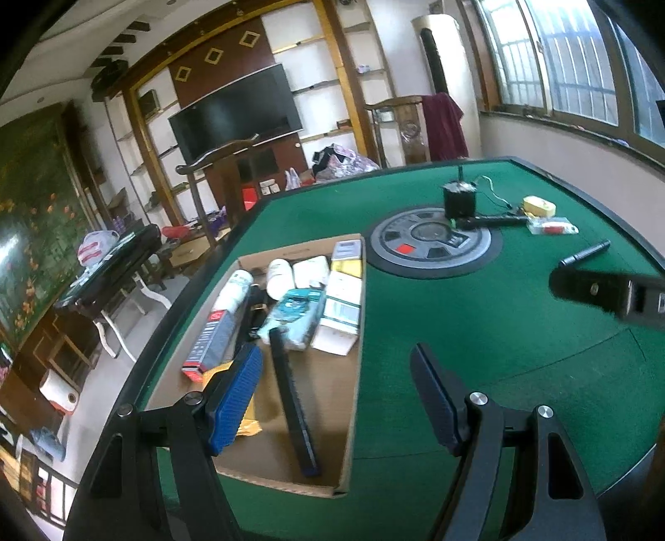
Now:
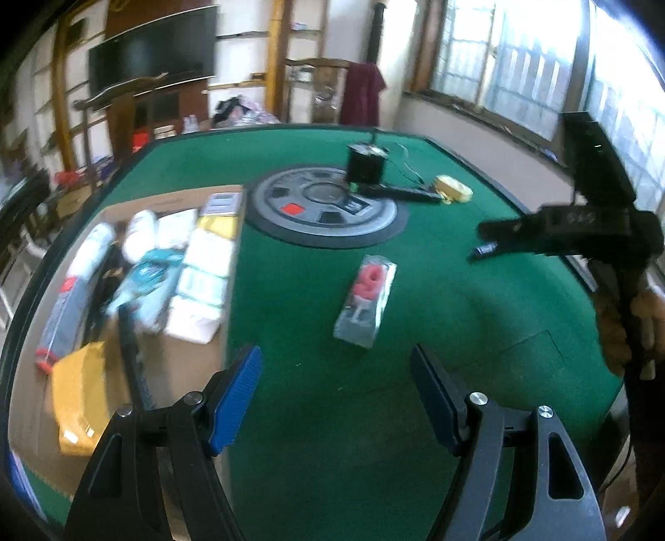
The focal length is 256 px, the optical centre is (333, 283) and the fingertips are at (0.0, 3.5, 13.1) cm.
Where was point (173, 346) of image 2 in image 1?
[317, 358]
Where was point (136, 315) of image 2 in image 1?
[285, 336]
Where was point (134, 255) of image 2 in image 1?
[277, 293]
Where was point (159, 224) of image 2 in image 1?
[294, 269]
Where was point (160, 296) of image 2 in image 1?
[305, 322]
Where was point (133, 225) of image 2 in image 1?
[272, 270]
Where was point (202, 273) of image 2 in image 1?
[341, 303]
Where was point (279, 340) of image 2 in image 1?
[403, 351]
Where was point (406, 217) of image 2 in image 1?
[500, 242]
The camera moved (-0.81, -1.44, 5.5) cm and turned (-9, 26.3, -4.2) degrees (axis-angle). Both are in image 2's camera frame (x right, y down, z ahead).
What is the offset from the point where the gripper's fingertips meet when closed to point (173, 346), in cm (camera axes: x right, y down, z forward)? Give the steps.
Same point in image 1: (317, 358)
Lens distortion: too large to triangulate
Estimated depth ≈ 15.5 cm
Right of the camera ≈ -11.6 cm
Down from the camera ≈ 4.6 cm
From the fingertips = (right, down, depth) − fingertips = (-11.6, 4.6, 15.5) − (0.0, 3.5, 13.1) = (-11.6, 1.1, 2.4) cm
Between the fingers? no
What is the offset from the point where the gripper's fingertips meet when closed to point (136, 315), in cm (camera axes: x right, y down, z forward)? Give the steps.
Same point in image 1: (285, 336)
Lens distortion: too large to triangulate
Estimated depth ≈ 14.6 cm
Right of the camera ≈ -14.4 cm
Down from the camera ≈ 2.4 cm
From the fingertips = (right, down, depth) − fingertips = (-14.4, 2.4, 14.6) − (0.0, 3.5, 13.1) = (-14.4, -1.1, 1.5) cm
Between the fingers? no
